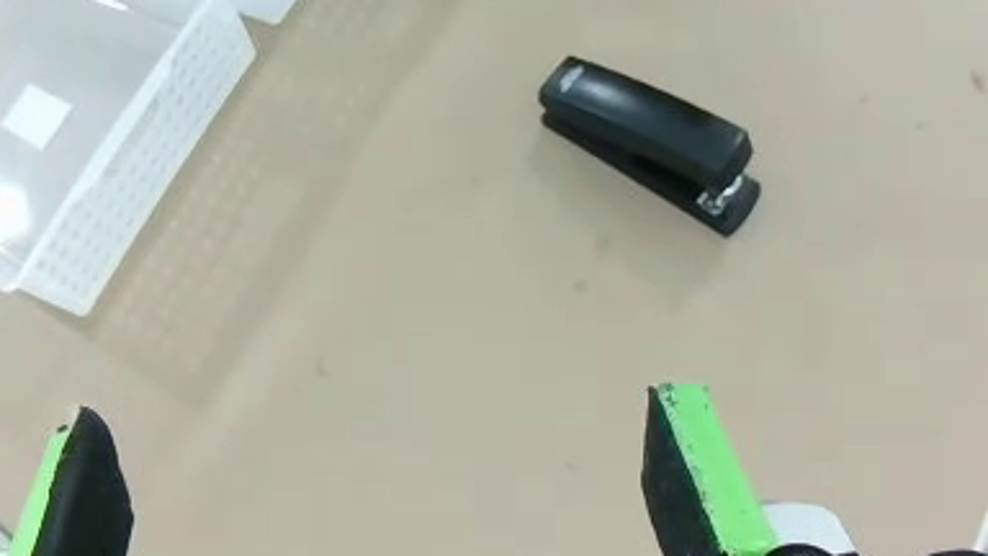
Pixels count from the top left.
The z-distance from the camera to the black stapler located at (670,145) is 42 cm.
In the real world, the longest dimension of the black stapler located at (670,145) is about 12 cm.
